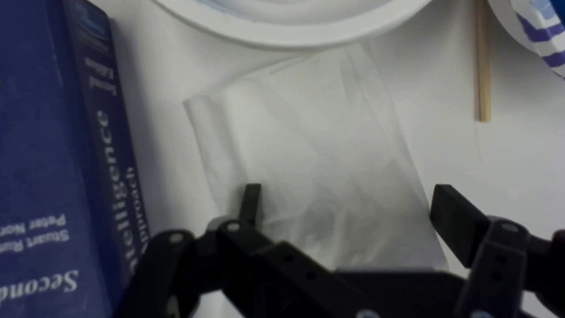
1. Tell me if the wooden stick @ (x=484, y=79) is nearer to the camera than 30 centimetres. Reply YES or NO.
YES
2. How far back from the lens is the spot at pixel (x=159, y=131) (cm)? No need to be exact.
17 centimetres
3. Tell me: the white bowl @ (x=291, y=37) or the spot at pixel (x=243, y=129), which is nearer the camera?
the white bowl @ (x=291, y=37)
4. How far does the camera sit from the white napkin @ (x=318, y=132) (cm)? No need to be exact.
17 centimetres
